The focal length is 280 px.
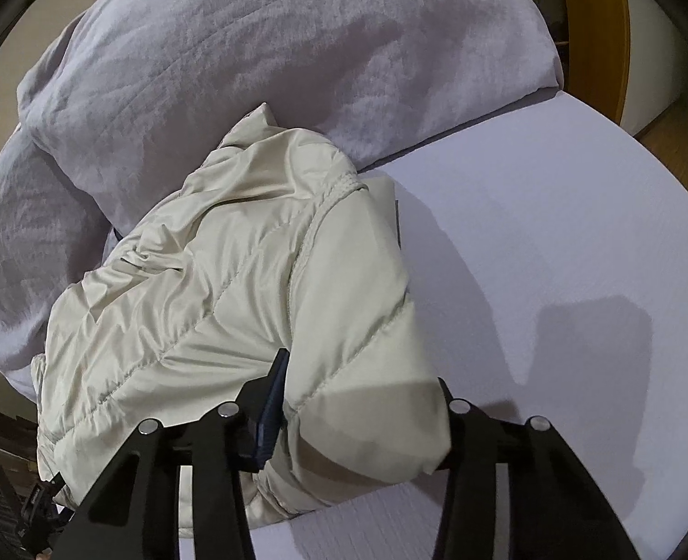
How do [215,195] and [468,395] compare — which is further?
[215,195]

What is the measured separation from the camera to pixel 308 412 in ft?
0.273

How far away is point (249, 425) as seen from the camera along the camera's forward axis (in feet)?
0.235

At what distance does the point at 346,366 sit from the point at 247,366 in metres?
0.076

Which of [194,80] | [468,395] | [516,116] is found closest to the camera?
[468,395]

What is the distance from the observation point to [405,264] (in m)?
0.145

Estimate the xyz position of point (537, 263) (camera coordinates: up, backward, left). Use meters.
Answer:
(0.008, -0.114, -0.095)

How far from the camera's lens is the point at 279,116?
16.4 cm

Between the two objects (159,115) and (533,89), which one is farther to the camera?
(533,89)

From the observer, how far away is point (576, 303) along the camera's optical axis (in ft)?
0.316

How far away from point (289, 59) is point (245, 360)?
186 millimetres

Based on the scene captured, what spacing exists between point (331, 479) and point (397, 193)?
0.526 feet

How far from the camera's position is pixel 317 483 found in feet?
0.244

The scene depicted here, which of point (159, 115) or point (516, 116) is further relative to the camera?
point (516, 116)

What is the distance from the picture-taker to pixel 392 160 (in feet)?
0.634

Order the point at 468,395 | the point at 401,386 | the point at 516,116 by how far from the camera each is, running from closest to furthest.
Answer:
the point at 401,386
the point at 468,395
the point at 516,116

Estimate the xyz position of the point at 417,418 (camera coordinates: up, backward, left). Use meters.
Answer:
(-0.040, -0.072, -0.021)

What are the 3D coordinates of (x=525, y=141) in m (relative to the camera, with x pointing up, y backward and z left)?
(0.101, -0.154, -0.132)

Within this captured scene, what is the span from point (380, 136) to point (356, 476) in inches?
7.83

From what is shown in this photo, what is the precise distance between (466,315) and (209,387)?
0.143 m

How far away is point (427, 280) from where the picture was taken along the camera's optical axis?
0.444ft

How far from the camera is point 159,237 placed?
19.6cm

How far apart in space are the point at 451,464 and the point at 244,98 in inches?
8.34
